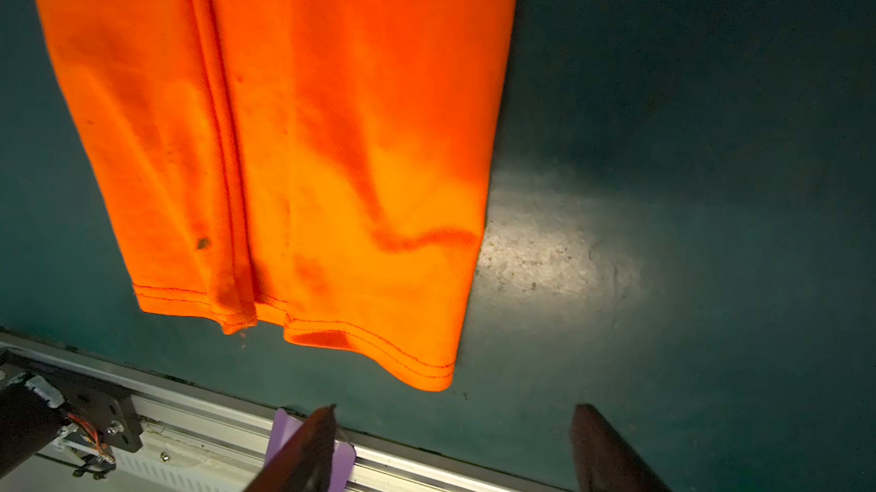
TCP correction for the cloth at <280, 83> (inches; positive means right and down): (-3.1, -2.9)
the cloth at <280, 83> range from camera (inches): 6.5
